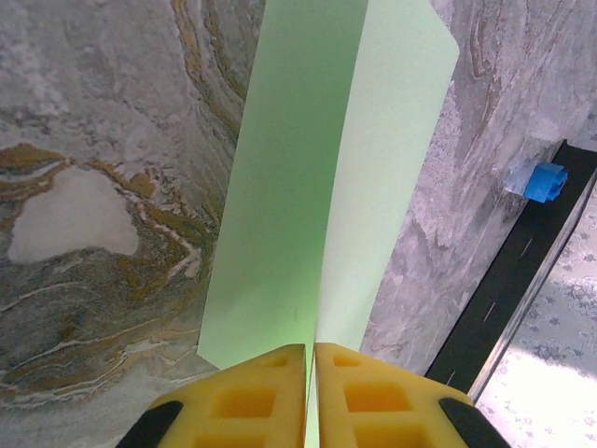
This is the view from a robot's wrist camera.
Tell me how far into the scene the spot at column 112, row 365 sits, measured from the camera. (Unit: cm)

Looks like 8.3 centimetres.

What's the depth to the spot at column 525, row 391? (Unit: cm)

Depth: 60.5 centimetres.

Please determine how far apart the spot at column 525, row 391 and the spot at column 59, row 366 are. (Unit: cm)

Straight line: 72.3 centimetres.

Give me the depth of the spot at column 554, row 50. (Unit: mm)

The spot at column 554, row 50 sits about 242 millimetres away.

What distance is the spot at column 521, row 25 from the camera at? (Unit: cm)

Its depth is about 18.2 centimetres.

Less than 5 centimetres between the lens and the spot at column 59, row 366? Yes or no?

No.

